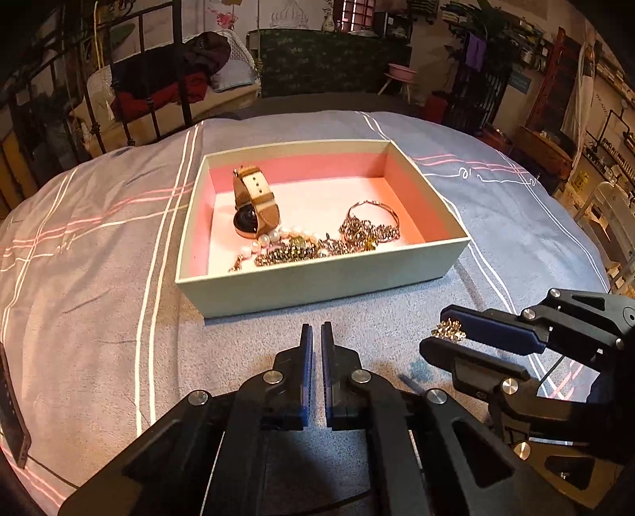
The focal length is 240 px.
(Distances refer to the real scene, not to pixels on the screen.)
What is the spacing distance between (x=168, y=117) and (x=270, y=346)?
53.88 inches

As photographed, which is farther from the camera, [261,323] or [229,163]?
[229,163]

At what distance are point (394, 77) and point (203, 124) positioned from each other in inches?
105.78

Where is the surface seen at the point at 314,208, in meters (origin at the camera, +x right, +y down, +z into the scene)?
(-0.003, -0.058, 0.233)

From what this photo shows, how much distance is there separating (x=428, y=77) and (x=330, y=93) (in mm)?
1289

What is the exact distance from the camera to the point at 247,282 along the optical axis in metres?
0.136

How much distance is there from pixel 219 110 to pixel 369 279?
1.395 meters

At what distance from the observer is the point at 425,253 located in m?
0.152

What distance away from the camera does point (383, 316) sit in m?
0.168

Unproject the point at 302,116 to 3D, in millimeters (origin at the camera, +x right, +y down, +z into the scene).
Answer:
(-28, -282, 392)

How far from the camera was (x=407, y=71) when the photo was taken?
187.5 cm

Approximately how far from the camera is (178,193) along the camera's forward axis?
25.7cm

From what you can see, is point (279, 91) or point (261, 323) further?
point (279, 91)

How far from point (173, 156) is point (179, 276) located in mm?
282

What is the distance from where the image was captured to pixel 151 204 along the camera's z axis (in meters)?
0.241

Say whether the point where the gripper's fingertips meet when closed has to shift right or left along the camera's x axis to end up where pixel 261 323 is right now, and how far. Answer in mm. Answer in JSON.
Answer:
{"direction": "left", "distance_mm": 38}

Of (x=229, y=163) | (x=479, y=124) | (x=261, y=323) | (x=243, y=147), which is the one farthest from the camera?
(x=479, y=124)

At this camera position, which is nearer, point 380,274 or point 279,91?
point 380,274

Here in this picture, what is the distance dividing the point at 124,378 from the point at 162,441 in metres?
0.133

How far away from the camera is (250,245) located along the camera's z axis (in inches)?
7.96

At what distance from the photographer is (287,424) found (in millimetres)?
67

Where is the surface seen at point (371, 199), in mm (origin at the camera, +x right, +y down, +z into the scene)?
(57, -72, 246)

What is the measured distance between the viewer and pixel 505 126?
5.306 ft

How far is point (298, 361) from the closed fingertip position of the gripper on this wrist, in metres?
0.041

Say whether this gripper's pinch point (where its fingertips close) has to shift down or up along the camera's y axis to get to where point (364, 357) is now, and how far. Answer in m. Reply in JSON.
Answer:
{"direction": "down", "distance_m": 0.024}

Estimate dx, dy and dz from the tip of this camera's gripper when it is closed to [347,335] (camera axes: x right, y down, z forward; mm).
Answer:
(20, 11, 26)

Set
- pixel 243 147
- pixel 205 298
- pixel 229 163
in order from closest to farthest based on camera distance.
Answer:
1. pixel 205 298
2. pixel 229 163
3. pixel 243 147
